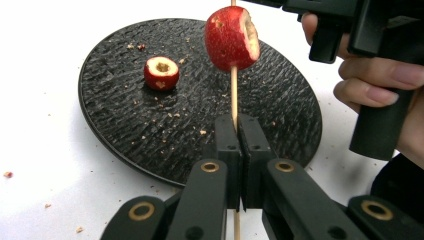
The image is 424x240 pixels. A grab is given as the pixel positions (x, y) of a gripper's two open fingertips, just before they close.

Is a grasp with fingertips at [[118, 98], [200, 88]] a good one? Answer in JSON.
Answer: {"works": false, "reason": "slips"}

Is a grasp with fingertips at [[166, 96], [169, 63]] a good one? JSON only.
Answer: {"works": true}

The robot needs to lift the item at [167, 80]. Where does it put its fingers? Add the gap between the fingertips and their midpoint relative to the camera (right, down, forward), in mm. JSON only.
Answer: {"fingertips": [[131, 71], [189, 83]], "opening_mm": 51, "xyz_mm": [-44, -37, 190]}

